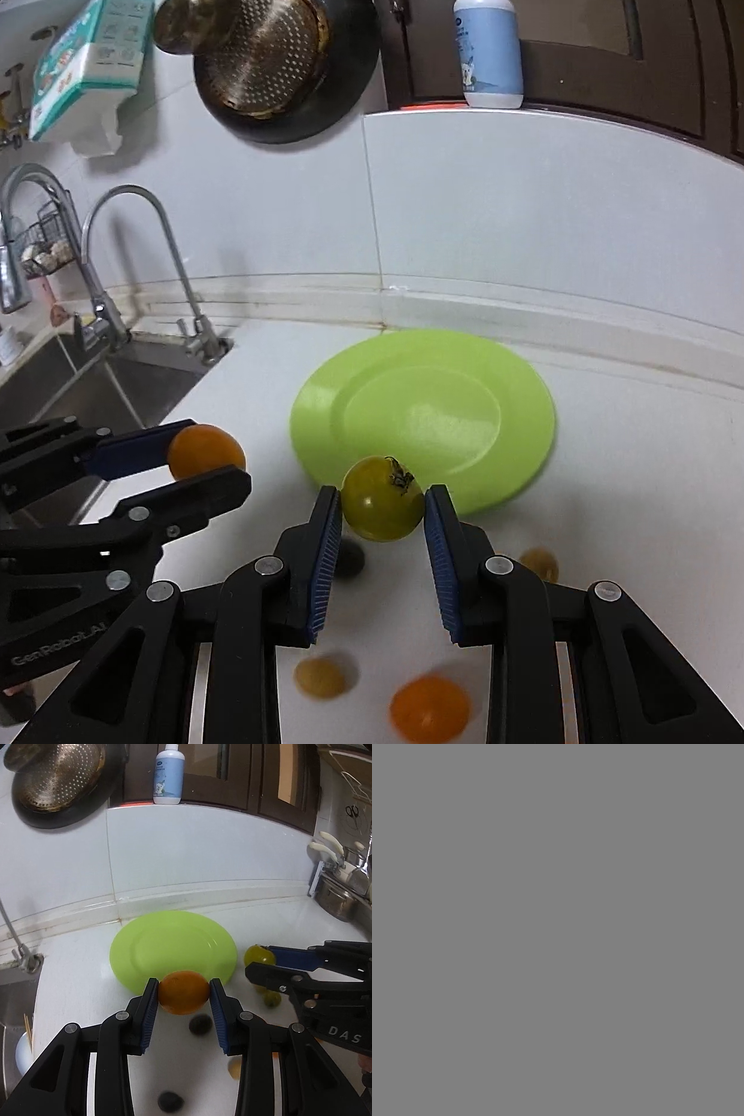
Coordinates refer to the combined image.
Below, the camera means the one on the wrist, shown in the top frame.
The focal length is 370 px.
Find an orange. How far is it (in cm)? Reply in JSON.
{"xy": [204, 448], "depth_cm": 13.9}
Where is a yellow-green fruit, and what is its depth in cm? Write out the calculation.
Location: (380, 497)
Opposite edges: (375, 456), (390, 541)
Size in the image = √((390 - 375)² + (541 - 456)²) = 86 px
Physical size ≈ 2.8 cm
Distance = focal length × physical size / size in the image = 370 × 2.8 / 86 = 12.0 cm
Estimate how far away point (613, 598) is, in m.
0.058
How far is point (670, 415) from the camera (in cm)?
28.0
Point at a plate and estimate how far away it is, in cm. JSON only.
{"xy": [437, 415], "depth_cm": 31.1}
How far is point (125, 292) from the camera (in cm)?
59.2
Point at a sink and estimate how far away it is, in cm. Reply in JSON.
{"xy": [96, 391], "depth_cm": 45.5}
